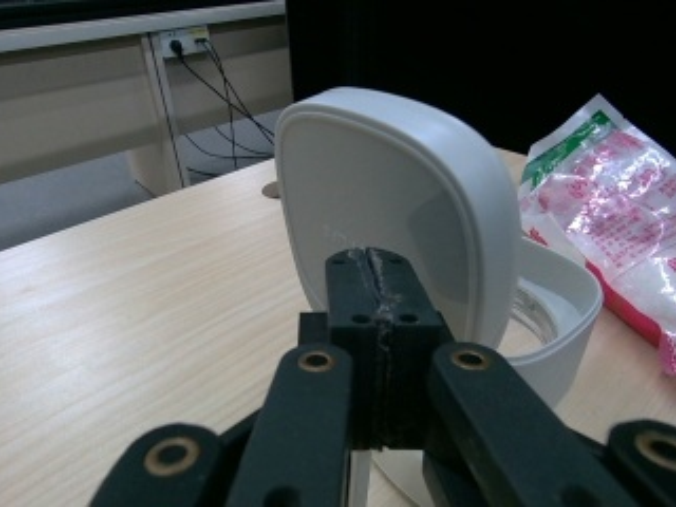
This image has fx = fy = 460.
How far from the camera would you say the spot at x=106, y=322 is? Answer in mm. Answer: It's roughly 318 millimetres from the lens.
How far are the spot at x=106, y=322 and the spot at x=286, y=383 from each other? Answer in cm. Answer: I'd say 29.7 centimetres.
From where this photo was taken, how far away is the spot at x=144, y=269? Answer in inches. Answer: Looks like 14.7 inches.
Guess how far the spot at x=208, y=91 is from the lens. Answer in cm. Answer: Around 165.8 centimetres.
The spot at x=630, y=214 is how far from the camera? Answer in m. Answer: Close to 0.310 metres.
